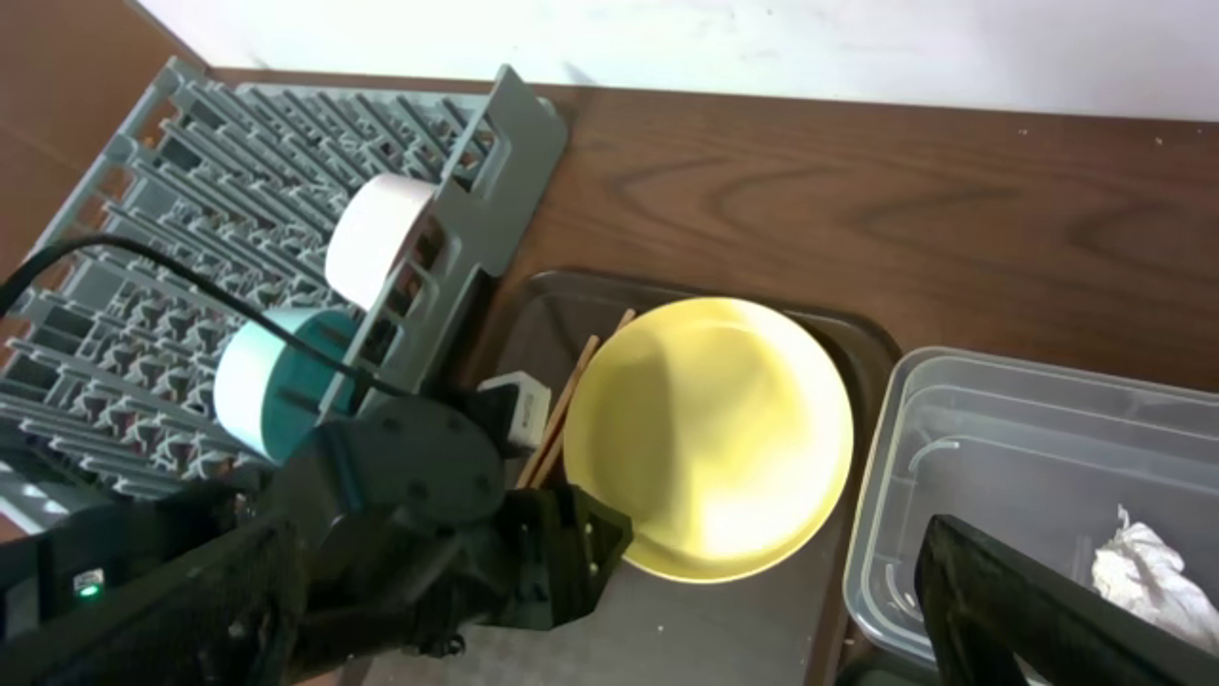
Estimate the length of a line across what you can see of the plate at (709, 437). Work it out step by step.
Actual size ≈ 18.2 cm
Edge pixels: (630, 323), (795, 550)
Apparent size = √((795 - 630)² + (550 - 323)²) = 281 px
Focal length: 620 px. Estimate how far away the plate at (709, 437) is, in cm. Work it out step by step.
Distance from the camera = focal length × actual size / apparent size = 620 × 18.2 / 281 = 40.2 cm
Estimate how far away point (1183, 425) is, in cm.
28.0
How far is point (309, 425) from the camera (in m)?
0.428
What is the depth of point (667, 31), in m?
0.490
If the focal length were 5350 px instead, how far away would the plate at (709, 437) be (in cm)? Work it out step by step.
Distance from the camera = focal length × actual size / apparent size = 5350 × 18.2 / 281 = 346.5 cm
